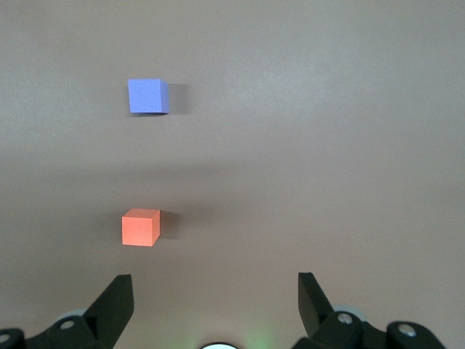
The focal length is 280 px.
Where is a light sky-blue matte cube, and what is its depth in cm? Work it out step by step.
Pixel: (149, 98)
Endpoints: (148, 79), (148, 113)
Apparent span = 113 − 79 = 34 px
Physical span ≈ 6.0 cm
Depth = focal length × physical span / apparent span = 280 × 6.0 / 34 = 49.4 cm
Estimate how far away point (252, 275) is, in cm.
65.9
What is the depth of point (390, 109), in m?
0.58
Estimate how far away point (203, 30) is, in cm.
54.9
